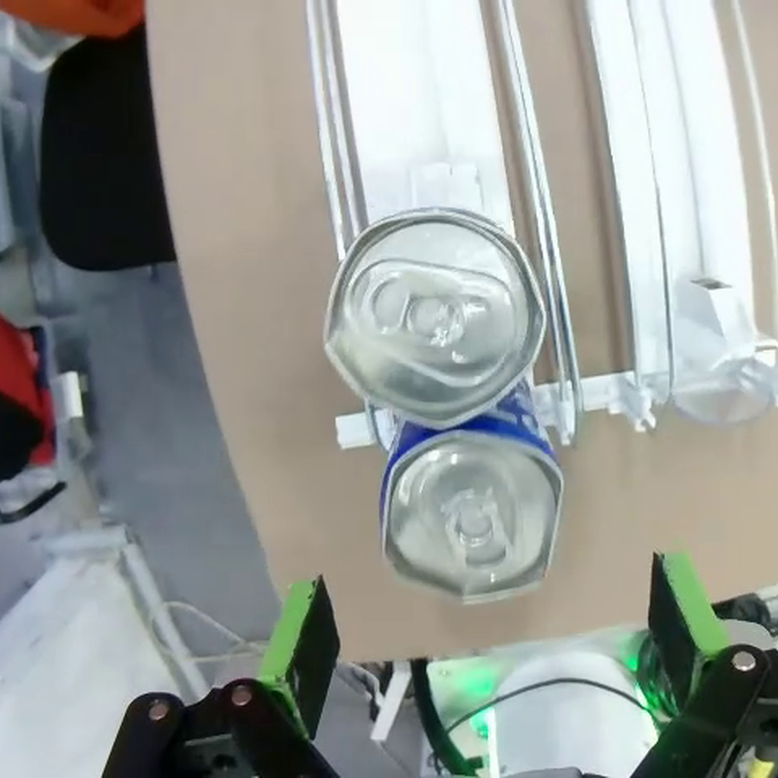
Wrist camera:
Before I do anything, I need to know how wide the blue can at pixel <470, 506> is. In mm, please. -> Roughly 50 millimetres
